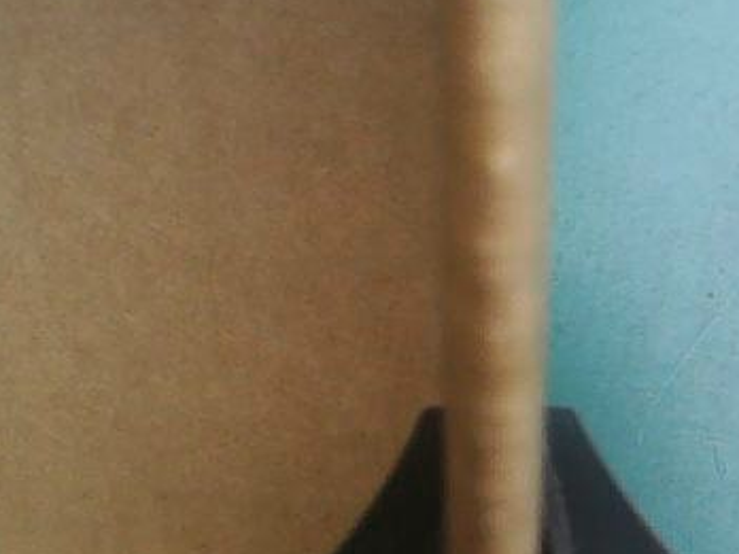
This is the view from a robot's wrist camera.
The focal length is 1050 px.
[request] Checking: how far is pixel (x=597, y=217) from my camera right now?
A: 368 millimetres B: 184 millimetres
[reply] A
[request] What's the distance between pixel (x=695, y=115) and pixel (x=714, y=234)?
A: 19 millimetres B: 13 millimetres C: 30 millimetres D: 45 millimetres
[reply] D
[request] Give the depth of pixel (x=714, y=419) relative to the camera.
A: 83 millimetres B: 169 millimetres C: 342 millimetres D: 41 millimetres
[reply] C
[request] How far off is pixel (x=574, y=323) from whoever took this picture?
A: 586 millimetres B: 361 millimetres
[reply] B
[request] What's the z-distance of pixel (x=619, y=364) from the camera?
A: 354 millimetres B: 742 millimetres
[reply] A
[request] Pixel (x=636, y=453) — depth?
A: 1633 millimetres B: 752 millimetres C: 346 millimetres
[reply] C
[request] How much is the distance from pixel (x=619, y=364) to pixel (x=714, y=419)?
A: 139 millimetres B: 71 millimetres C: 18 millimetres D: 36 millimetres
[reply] D
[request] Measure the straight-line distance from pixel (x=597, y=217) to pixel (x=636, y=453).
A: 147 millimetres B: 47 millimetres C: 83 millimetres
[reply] C
